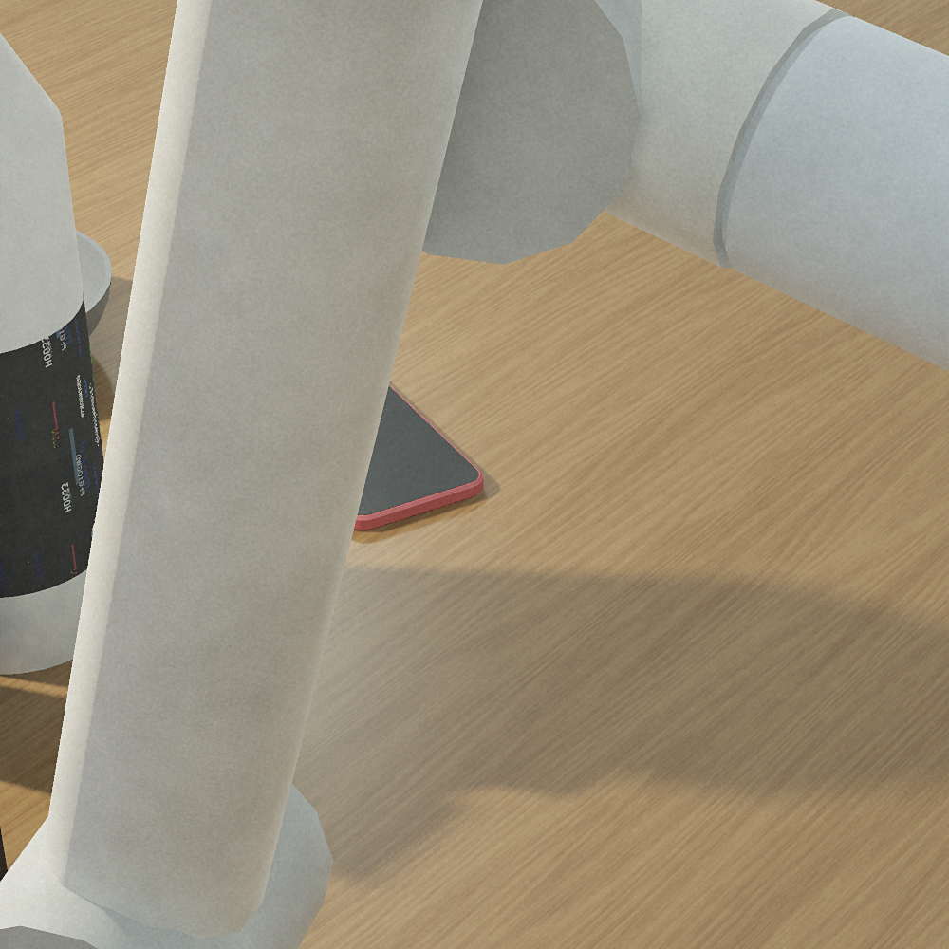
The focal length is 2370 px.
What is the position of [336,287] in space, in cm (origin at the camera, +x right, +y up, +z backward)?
(-2.9, 3.9, -49.4)

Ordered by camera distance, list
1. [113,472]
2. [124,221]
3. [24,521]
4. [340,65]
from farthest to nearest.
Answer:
[124,221] → [24,521] → [113,472] → [340,65]

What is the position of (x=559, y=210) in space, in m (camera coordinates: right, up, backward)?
(0.019, 0.058, -0.517)

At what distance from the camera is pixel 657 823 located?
921 millimetres

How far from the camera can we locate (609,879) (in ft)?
2.935

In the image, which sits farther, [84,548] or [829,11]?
[84,548]

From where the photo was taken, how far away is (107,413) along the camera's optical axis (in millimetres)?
1187

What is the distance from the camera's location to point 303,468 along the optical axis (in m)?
0.524

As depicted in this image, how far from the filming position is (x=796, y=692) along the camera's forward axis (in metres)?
0.988

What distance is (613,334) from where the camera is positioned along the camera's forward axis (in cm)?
124.5

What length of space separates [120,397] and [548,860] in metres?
0.420

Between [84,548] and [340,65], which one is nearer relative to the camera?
[340,65]

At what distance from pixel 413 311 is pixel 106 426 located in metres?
0.188

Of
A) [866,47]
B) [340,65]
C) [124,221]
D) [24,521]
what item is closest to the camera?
[340,65]

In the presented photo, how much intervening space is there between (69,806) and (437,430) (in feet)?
1.862

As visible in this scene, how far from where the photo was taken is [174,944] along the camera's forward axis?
0.611m

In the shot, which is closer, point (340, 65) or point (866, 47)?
point (340, 65)

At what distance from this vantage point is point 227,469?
0.521 meters

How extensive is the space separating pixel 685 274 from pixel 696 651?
34.2 cm

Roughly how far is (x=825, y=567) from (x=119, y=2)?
806 mm

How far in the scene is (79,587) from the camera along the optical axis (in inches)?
39.47

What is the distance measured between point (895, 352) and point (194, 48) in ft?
2.623

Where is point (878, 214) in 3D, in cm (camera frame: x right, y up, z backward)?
(8.2, 5.3, -48.0)
